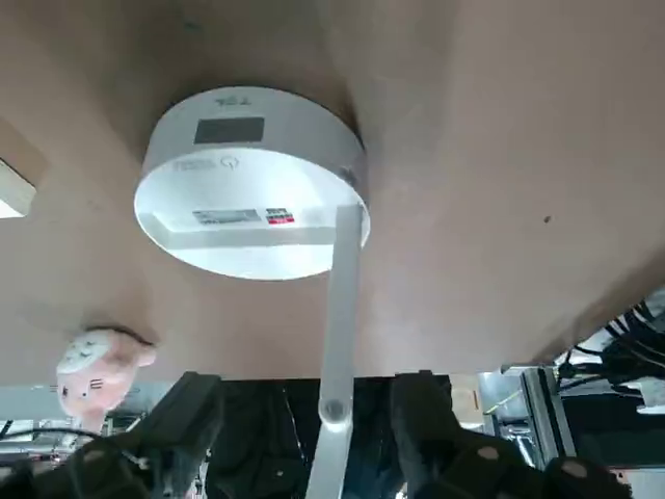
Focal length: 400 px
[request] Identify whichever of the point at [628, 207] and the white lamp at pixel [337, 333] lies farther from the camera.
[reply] the point at [628, 207]
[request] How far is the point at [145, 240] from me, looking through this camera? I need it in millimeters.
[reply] 285 millimeters
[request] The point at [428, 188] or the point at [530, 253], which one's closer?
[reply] the point at [428, 188]
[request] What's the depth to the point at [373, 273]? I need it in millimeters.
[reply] 333 millimeters
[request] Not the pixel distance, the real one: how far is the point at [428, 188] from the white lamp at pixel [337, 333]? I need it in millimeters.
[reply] 119 millimeters
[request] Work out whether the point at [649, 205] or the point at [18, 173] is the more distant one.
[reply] the point at [649, 205]
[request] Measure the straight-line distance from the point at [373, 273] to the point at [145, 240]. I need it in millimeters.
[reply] 175 millimeters
